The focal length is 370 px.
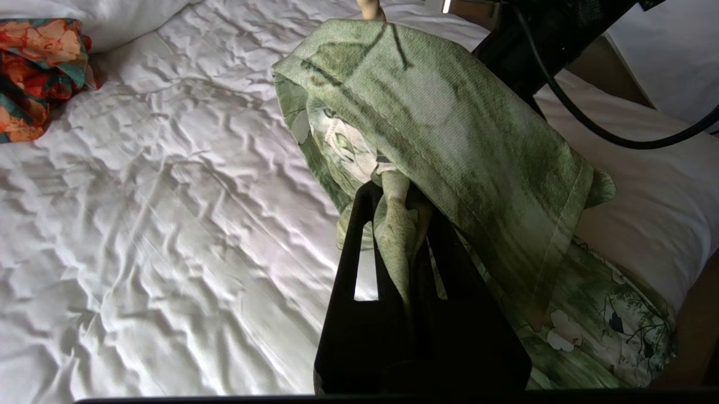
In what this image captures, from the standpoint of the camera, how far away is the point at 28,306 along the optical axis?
0.49 meters

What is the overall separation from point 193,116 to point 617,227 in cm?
66.7

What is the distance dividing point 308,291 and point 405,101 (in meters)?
0.41

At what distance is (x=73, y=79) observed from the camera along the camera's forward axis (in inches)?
26.13

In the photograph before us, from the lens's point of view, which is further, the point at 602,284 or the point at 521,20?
the point at 602,284

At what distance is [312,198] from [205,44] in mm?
448

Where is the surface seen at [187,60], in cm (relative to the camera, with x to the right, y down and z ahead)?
(-33.7, -29.6, 71.9)

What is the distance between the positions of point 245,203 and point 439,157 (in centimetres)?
48.8

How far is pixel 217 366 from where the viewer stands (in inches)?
16.99

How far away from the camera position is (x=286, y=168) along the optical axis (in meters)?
0.57

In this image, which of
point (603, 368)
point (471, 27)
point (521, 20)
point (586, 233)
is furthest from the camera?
point (471, 27)

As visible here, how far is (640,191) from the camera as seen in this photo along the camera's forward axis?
498 mm

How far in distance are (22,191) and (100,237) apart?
183 mm

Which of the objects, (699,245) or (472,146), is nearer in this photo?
(472,146)

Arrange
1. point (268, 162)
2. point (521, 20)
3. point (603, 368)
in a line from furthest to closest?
point (268, 162) → point (603, 368) → point (521, 20)

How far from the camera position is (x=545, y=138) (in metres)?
0.11

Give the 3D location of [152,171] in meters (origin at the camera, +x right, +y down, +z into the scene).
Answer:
(-0.331, -0.062, 0.589)

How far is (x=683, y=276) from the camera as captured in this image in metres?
0.45

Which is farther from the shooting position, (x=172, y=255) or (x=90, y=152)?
(x=90, y=152)

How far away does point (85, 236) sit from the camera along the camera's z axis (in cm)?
53.2

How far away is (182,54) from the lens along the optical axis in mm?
731

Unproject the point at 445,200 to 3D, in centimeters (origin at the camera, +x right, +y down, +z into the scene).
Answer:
(2.2, -0.2, 9.2)

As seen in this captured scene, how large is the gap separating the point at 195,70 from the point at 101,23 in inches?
8.26
